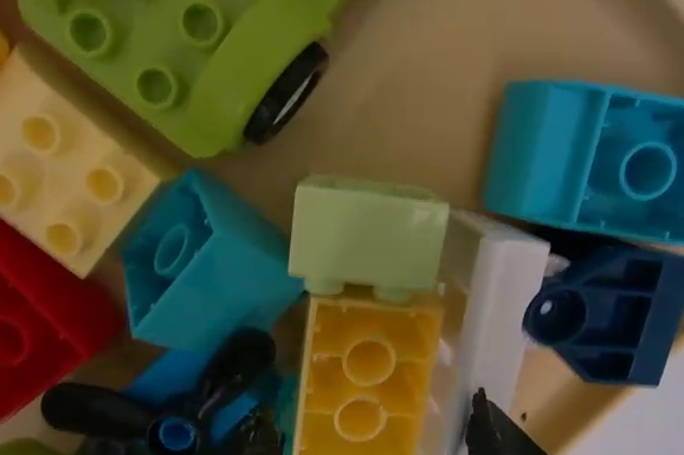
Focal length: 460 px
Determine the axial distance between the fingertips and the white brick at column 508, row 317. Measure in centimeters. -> 1.1 cm.
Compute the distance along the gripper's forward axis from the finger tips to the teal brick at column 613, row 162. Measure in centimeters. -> 4.0 cm from the fingertips.
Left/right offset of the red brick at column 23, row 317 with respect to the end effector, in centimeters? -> For the red brick at column 23, row 317: 8.4 cm to the left.
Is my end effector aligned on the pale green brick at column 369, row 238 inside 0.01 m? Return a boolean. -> False
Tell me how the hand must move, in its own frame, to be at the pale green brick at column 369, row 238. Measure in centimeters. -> The fingertips will meet the pale green brick at column 369, row 238 after a gripper-frame move of 0.1 cm to the right, 3.6 cm up and 1.7 cm forward.
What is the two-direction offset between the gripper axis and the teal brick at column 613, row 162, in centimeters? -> Aligning the claw with the teal brick at column 613, row 162 in the tool frame takes 6.0 cm to the right and 4.6 cm up.
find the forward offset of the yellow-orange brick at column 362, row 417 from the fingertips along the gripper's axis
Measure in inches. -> Estimated 0.4 in.
